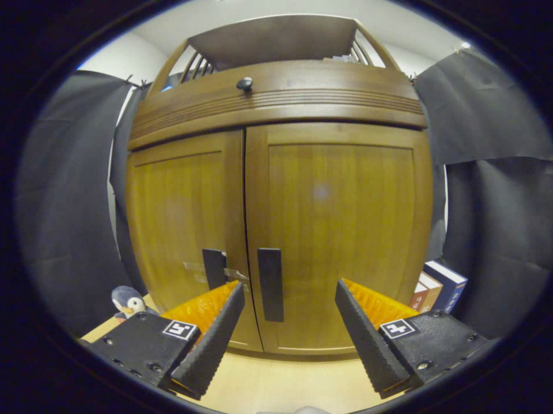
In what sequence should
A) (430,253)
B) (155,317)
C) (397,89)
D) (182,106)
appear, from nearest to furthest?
(155,317) → (397,89) → (182,106) → (430,253)

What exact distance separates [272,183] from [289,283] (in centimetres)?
17.3

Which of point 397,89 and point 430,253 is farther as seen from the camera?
point 430,253

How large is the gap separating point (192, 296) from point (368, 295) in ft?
1.09

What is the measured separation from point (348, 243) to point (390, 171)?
130mm

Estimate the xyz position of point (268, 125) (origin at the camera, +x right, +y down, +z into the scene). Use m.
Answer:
(-0.013, -0.135, 0.242)

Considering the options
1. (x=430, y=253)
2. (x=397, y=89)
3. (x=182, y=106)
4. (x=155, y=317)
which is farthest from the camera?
(x=430, y=253)

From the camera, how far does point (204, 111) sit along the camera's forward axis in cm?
25.1

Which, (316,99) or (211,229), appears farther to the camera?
(211,229)

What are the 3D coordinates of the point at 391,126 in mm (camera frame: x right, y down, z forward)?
(169, -138, 210)

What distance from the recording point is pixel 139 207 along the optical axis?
0.29 metres

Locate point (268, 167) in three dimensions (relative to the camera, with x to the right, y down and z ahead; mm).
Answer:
(-12, -61, 245)

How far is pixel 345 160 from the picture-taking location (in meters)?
0.23

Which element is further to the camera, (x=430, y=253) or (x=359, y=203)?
(x=430, y=253)

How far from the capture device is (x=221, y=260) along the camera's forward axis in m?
0.24

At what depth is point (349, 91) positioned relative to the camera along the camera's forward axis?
0.695 feet

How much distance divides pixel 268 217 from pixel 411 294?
29.3 cm

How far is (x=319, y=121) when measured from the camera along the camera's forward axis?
0.755 feet

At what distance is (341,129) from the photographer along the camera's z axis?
220 mm

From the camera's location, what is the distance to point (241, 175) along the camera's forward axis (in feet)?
0.84

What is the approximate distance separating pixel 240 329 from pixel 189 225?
261 mm

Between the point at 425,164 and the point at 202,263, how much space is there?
40.1 centimetres

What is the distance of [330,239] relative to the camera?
0.24 meters
